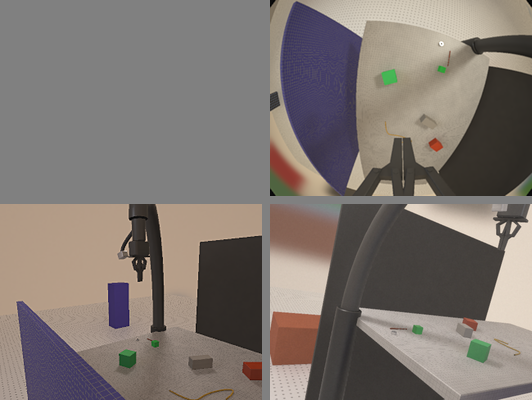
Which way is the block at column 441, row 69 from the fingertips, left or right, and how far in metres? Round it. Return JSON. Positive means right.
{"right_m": 0.16}
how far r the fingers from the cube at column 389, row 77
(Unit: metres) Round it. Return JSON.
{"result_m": 0.27}
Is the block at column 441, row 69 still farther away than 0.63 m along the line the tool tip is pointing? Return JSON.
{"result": false}
